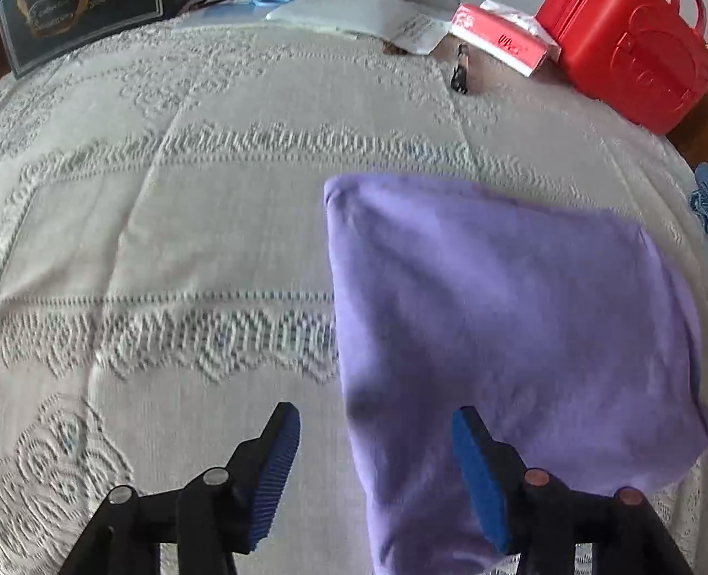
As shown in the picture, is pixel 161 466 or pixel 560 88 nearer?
pixel 161 466

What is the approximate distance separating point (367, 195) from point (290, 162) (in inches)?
2.26

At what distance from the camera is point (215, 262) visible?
0.156 m

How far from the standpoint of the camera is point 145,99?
0.676 feet

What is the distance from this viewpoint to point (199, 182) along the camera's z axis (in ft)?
0.579

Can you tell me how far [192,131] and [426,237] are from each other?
170 millimetres

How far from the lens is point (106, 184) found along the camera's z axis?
6.62 inches

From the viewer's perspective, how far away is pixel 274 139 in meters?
0.199

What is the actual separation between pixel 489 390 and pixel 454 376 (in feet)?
0.065

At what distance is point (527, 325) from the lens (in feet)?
0.500

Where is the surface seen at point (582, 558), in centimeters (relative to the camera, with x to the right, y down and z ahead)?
(13.5, 15.7, 11.7)

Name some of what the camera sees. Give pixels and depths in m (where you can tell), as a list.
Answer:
- black box [85,6]
- folded lilac cloth [512,327]: 0.151 m
- pink tissue pack [506,40]
- small dark clip [459,70]: 0.273 m
- cream lace cover [152,227]
- red carry case [633,40]

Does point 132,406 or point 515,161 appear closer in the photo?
point 132,406

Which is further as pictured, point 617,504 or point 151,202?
point 151,202

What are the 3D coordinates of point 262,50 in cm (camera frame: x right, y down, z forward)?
(-8.7, -22.1, 25.0)

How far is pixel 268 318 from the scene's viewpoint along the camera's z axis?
14.9 cm

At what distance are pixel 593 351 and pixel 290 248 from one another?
6.85 inches

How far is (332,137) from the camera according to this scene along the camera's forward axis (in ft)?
0.682
